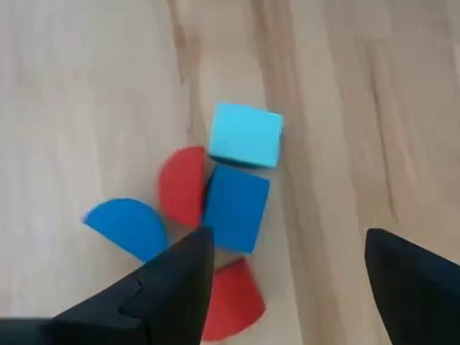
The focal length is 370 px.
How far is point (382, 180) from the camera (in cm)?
23.0
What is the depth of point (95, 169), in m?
0.189
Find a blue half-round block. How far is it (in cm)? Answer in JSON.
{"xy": [121, 218], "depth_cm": 16.2}
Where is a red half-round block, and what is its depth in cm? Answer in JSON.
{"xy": [180, 191], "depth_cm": 16.9}
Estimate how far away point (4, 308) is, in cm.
17.3
